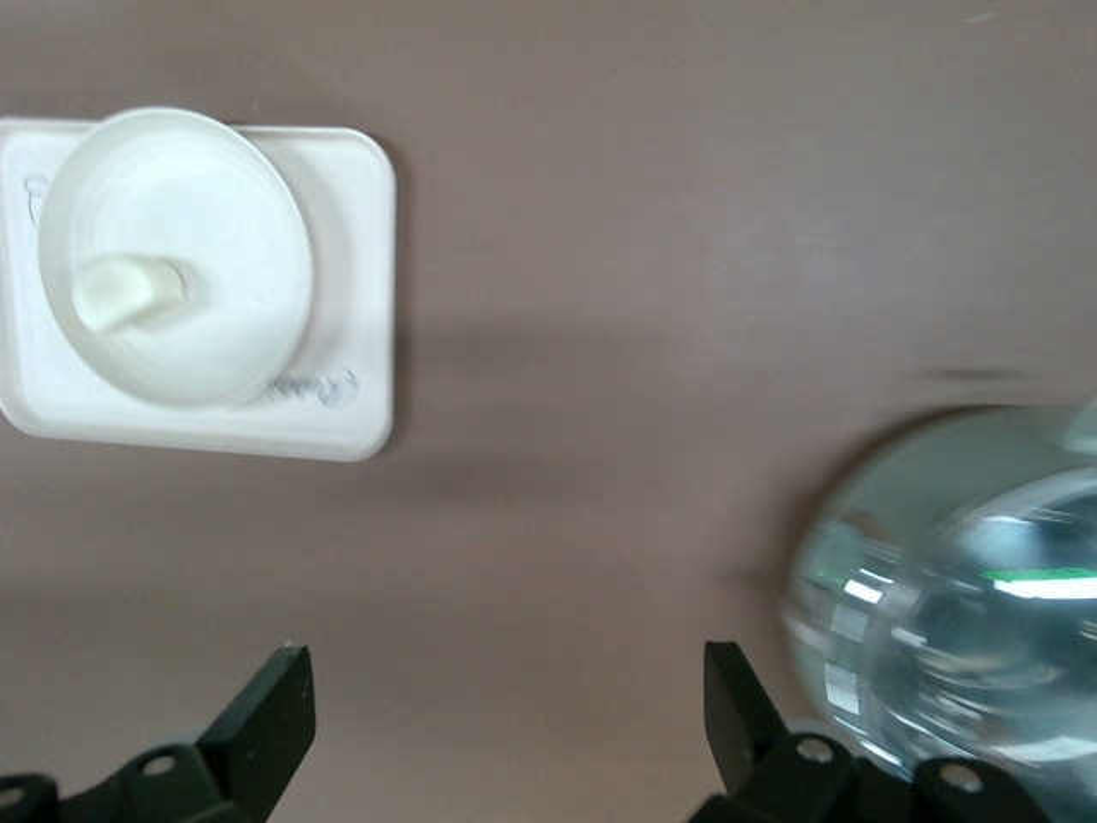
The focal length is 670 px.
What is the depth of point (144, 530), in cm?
50.8
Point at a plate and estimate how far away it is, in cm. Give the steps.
Position in the image: (161, 184)
Edges: (174, 110), (174, 403)
Size in pixels = 403 − 110 = 293 px
Actual size ≈ 19.9 cm
Depth = focal length × actual size ÷ size in pixels = 670 × 19.9 ÷ 293 = 45.5 cm
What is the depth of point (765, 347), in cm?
42.9
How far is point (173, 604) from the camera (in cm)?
51.5
